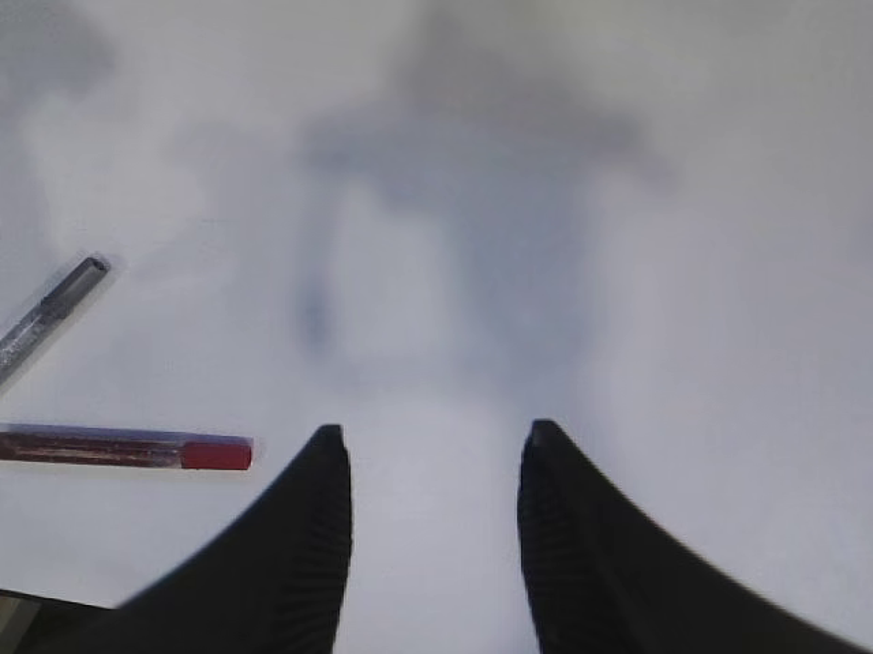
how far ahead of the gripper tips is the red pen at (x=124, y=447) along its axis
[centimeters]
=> Approx. 18.6cm
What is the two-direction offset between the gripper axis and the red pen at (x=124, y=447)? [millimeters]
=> Left: 153mm, down: 136mm
